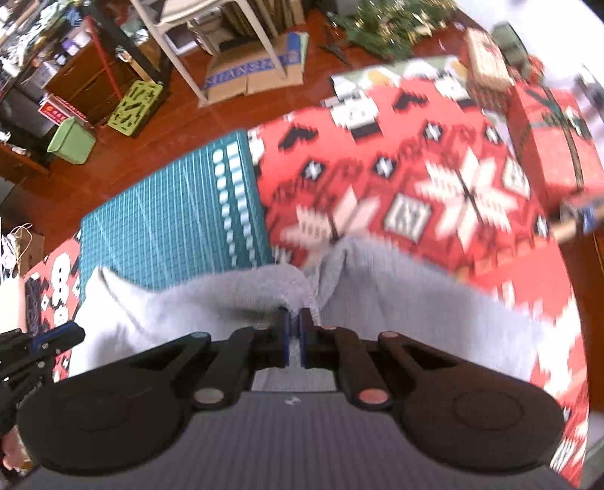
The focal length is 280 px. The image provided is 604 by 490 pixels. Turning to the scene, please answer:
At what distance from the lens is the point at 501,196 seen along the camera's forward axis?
0.676 ft

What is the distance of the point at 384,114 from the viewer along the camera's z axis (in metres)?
0.259

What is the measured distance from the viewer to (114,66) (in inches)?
40.58

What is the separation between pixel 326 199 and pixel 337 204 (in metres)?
0.012

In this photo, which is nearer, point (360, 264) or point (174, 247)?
point (360, 264)

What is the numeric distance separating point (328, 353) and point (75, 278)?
41.8 centimetres

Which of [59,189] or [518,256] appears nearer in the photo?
[518,256]

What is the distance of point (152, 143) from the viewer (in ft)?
3.647

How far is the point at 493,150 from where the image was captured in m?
0.217

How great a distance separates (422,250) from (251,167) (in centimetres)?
18.6

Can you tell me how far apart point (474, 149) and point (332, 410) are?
273 mm

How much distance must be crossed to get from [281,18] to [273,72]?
387mm

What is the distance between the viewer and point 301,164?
27.0 cm

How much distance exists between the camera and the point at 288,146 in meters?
0.279

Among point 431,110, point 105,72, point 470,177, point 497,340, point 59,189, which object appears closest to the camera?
point 497,340

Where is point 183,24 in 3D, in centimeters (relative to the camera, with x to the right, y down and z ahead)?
(-63.0, -127.1, 113.2)

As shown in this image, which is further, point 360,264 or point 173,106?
point 173,106

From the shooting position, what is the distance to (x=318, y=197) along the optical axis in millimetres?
256

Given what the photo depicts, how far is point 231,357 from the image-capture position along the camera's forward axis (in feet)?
0.242

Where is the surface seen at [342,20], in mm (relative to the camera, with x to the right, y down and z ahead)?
(210, -982, 912)

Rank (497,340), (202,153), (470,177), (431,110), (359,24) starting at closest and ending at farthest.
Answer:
(497,340) → (470,177) → (431,110) → (202,153) → (359,24)

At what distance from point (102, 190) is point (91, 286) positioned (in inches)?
46.27

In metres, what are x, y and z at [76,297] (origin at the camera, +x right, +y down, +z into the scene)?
(-0.319, 0.072, 0.319)
